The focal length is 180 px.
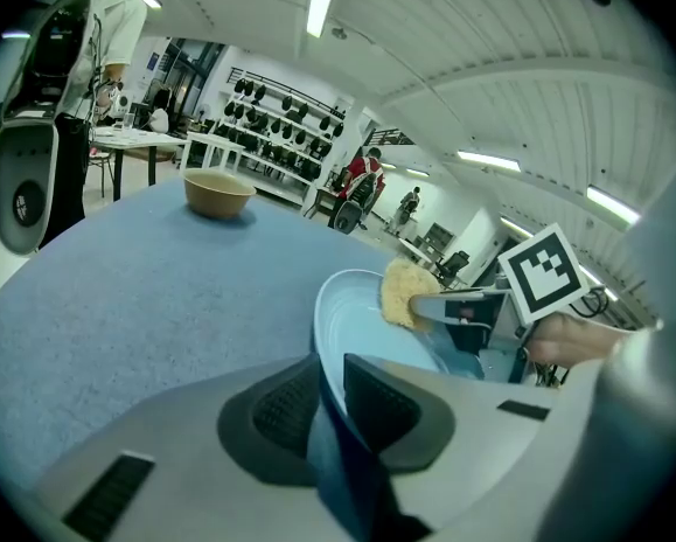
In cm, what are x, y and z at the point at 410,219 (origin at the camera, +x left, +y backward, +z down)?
(-209.2, -481.1, -148.6)

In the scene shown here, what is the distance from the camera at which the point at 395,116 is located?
9.222 feet

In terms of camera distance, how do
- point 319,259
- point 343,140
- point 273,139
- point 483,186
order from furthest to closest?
1. point 483,186
2. point 343,140
3. point 273,139
4. point 319,259

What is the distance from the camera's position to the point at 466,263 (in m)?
3.85

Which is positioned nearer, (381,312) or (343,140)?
(381,312)

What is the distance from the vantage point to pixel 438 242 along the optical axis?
166.87 inches

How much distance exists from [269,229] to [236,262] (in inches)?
4.55

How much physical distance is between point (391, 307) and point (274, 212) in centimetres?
30.0

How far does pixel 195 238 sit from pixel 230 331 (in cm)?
12.9

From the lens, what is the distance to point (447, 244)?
404.9cm

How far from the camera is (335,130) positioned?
8.122ft

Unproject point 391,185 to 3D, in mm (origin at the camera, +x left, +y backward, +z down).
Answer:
(-1786, -5373, -2814)

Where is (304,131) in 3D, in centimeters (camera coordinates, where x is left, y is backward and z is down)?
(52.6, -237.0, -225.3)

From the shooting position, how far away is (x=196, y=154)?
7.679ft

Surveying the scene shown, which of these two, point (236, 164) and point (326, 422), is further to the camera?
point (236, 164)

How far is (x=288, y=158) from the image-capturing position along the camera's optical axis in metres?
2.63

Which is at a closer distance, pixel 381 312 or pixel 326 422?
pixel 326 422

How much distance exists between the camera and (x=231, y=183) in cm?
25.8

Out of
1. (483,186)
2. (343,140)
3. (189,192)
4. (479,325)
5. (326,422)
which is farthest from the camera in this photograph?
(483,186)

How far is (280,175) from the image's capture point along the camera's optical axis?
3749 mm

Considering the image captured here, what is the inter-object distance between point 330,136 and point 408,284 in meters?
3.41

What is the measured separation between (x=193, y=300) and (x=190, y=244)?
81mm

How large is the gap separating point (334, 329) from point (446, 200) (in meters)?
5.24
